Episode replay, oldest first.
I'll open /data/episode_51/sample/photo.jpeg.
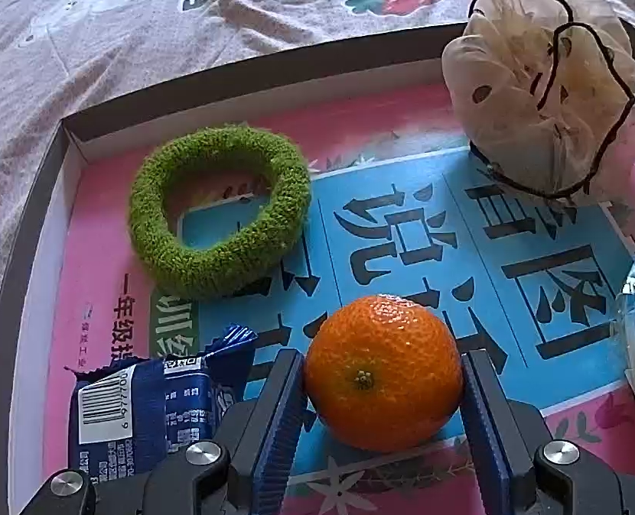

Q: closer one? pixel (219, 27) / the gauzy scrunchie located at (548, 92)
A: gauzy scrunchie located at (548, 92)
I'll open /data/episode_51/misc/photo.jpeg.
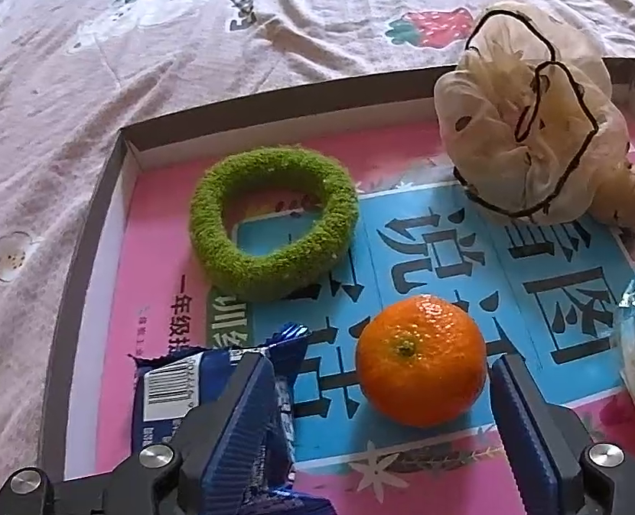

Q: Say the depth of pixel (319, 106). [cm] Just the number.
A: 23.5
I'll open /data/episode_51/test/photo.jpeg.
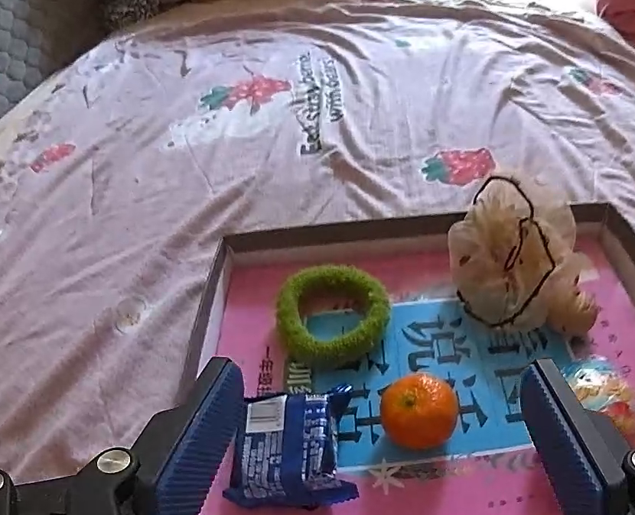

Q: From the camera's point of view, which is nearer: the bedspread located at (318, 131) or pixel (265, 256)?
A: pixel (265, 256)
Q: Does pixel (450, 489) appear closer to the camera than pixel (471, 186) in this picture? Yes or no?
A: Yes.
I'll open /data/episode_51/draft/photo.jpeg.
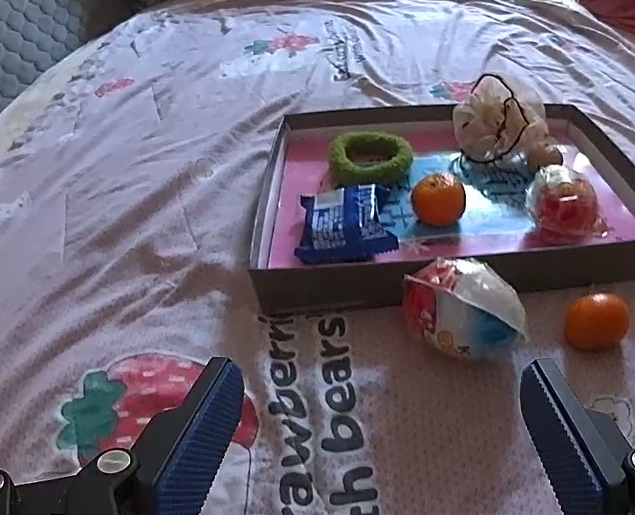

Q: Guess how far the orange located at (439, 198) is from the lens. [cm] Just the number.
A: 32.1
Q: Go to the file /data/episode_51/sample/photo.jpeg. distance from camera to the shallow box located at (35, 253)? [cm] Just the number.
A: 17.2
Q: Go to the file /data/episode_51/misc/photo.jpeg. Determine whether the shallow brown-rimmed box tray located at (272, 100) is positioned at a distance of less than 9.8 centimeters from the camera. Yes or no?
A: No.
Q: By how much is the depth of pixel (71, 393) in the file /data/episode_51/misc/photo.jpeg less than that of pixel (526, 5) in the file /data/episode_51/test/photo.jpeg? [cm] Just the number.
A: 61.4
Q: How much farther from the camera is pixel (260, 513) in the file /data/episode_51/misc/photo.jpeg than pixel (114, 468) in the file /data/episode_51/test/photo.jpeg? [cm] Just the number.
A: 4.4
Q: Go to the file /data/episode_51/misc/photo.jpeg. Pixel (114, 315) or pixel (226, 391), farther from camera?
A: pixel (114, 315)
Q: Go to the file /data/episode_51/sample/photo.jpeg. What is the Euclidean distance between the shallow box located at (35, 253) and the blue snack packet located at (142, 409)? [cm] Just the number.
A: 9.9
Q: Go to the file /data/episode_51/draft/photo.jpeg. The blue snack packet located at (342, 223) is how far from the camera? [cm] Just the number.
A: 31.4
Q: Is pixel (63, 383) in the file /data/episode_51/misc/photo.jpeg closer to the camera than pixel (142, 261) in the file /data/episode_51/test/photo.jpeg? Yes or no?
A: Yes.
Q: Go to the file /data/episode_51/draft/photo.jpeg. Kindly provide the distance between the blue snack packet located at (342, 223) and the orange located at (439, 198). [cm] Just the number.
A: 7.1
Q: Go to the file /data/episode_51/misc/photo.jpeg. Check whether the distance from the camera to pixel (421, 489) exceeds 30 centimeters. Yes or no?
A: No.
